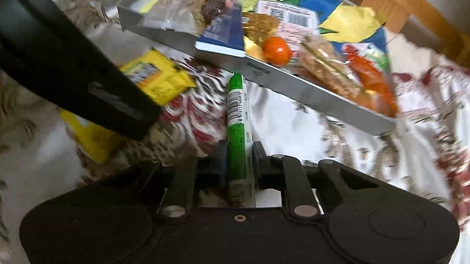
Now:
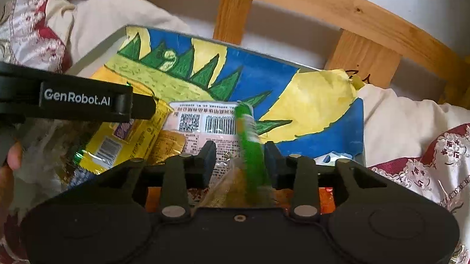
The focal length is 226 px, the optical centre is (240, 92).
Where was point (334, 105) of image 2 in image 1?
[364, 29]
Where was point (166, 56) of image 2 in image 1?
out of view
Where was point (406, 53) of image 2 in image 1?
[414, 13]
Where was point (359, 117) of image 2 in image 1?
[382, 38]
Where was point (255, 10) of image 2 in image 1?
out of view
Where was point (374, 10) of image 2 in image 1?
out of view
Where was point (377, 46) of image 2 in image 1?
[393, 2]
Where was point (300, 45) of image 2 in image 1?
out of view
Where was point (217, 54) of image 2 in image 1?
out of view
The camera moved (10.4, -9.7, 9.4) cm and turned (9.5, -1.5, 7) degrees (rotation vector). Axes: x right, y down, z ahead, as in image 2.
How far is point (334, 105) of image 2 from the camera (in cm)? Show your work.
Same point in image 1: (364, 29)
Lens distortion: too large to triangulate
Depth ~ 26.3 cm
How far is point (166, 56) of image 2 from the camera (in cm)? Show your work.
Same point in image 1: out of view, so can't triangulate
Depth ~ 31.1 cm
